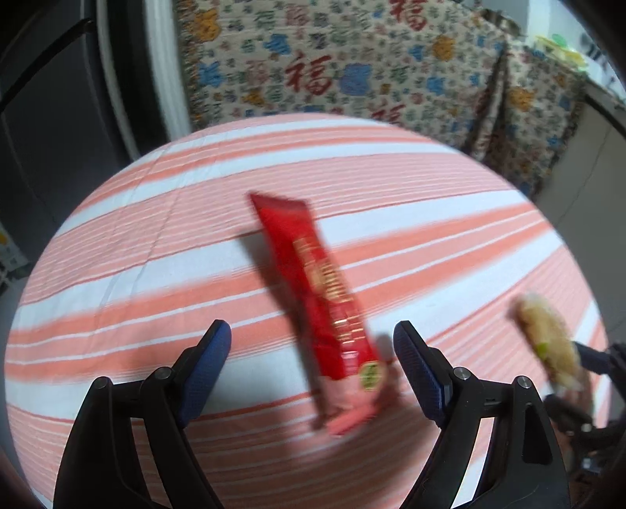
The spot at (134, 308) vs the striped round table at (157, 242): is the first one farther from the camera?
No
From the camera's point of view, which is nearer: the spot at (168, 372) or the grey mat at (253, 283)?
I don't see any grey mat in this image.
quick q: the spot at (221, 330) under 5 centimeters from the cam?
No
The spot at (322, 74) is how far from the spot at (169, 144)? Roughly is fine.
About 37 centimeters apart.
